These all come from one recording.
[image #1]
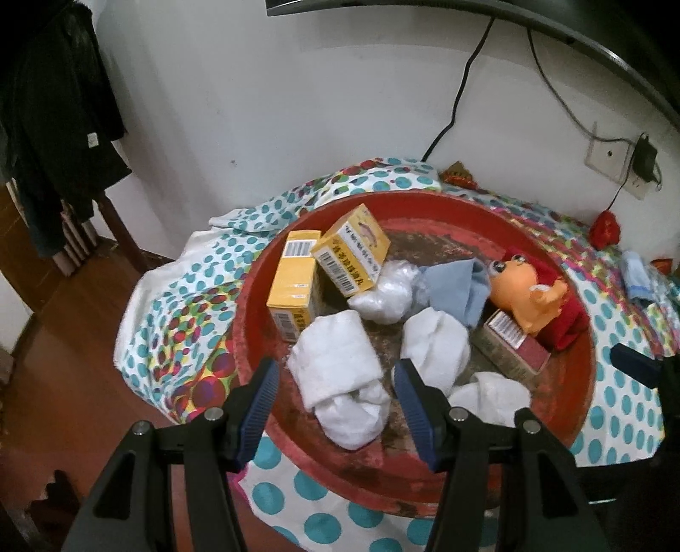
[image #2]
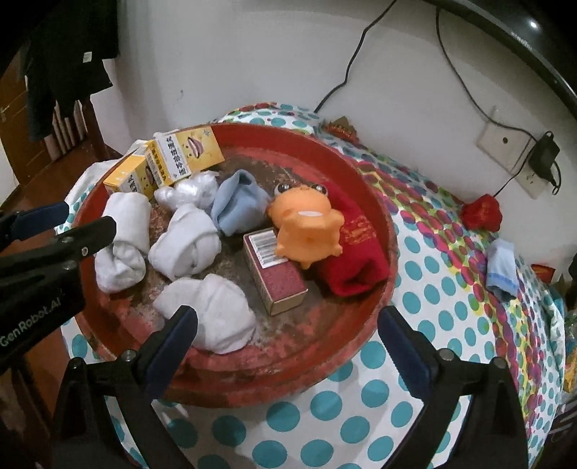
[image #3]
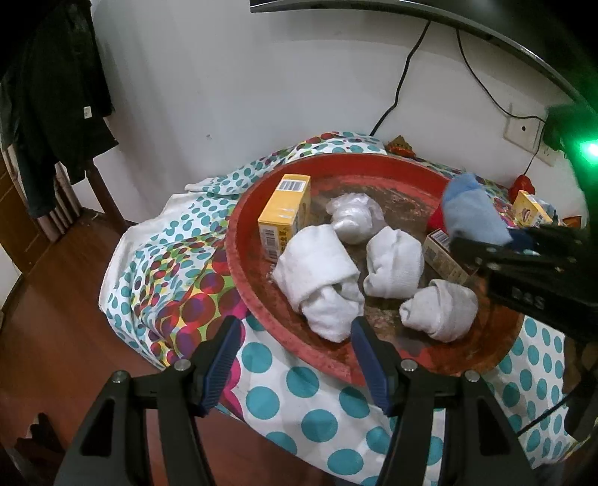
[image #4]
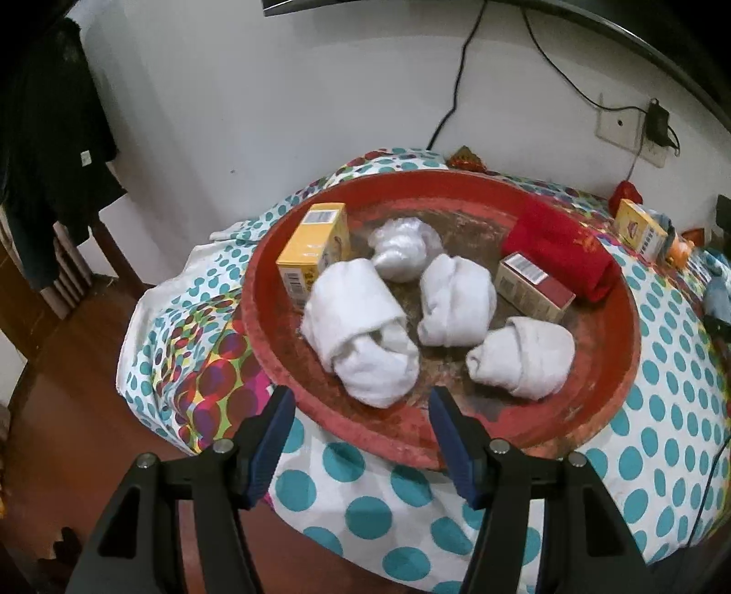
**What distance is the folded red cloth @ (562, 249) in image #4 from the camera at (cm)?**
18.8 cm.

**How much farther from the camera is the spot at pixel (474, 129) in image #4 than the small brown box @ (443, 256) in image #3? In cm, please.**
16.5 cm.

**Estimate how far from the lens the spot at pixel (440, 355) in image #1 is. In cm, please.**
15.3 cm.

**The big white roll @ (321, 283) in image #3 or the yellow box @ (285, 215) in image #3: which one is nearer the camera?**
The big white roll.

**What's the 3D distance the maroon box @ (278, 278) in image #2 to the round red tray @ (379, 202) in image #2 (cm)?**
13.4 cm.

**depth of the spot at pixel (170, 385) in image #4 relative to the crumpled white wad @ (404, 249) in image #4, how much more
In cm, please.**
6.8 cm.

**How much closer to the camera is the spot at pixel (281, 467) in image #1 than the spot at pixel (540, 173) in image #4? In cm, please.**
21.4 cm.

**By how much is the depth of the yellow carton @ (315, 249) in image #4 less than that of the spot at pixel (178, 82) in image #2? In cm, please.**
29.6 cm.

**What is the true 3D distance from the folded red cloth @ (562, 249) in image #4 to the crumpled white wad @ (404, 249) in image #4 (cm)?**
13.9 cm.

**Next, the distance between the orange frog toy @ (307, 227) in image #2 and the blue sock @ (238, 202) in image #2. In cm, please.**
5.8 cm.

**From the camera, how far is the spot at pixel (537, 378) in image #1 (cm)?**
16.8 cm.

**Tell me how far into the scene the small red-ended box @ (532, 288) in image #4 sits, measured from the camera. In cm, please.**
17.5 cm.

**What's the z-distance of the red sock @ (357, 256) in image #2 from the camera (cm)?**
15.7 cm.

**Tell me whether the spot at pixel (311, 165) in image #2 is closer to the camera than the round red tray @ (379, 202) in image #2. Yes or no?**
No.

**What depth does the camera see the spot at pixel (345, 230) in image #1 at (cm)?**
19.6 cm.

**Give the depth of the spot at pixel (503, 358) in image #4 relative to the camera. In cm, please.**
14.3 cm.

